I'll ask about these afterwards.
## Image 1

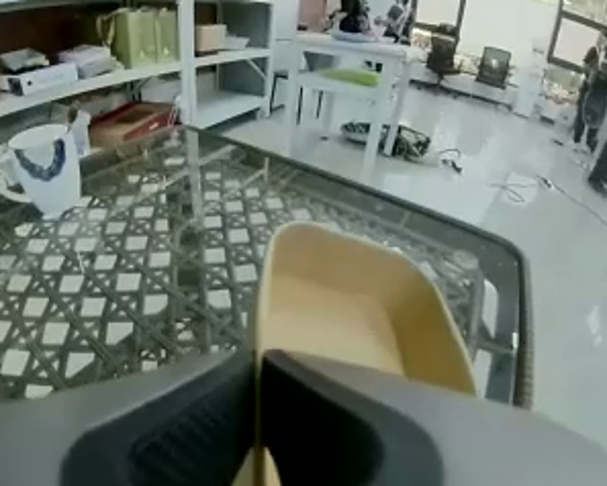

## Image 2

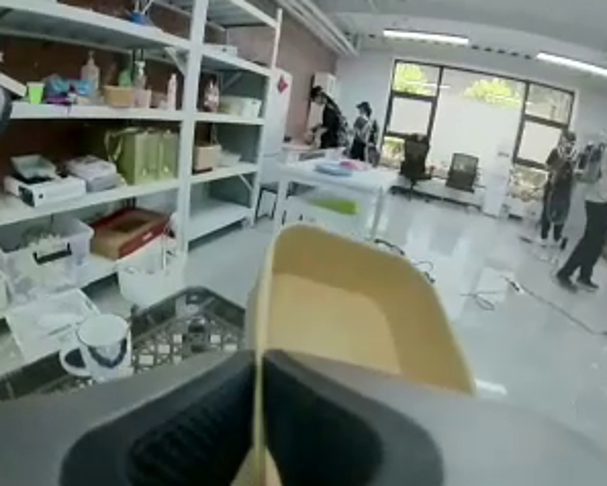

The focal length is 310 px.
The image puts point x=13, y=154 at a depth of 4 ft.
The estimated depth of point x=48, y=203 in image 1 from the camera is 1 ft.
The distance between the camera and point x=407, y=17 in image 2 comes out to 11 ft.
